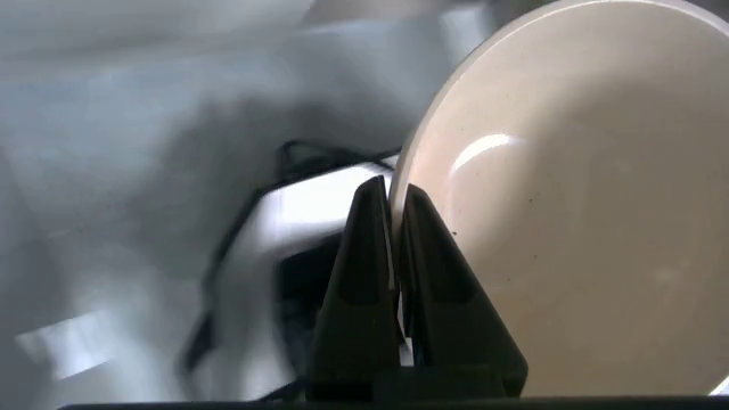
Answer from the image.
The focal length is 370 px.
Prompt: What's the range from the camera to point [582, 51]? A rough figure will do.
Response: around 13 centimetres

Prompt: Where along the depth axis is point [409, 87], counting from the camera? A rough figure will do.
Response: around 75 centimetres

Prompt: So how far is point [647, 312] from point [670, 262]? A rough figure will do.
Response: around 2 centimetres

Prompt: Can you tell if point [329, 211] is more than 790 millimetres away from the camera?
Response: no

